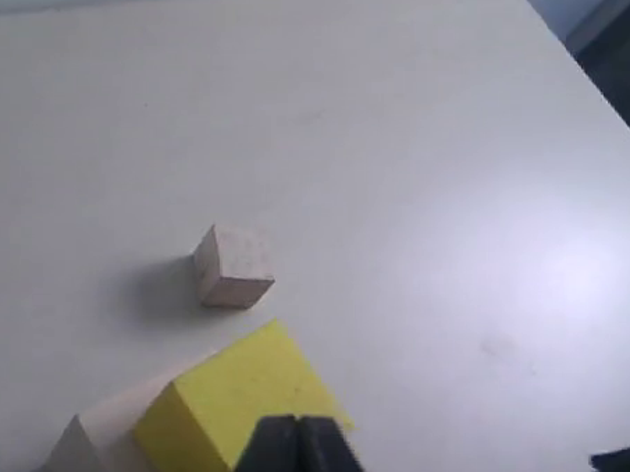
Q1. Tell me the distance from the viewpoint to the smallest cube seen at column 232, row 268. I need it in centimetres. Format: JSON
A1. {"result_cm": 42.5}

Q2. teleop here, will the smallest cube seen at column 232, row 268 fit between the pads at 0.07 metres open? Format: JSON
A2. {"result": true}

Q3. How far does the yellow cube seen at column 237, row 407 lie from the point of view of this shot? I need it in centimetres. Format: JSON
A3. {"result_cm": 27.2}

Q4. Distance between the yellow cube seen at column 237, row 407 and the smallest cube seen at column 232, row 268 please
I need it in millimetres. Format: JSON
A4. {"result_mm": 165}

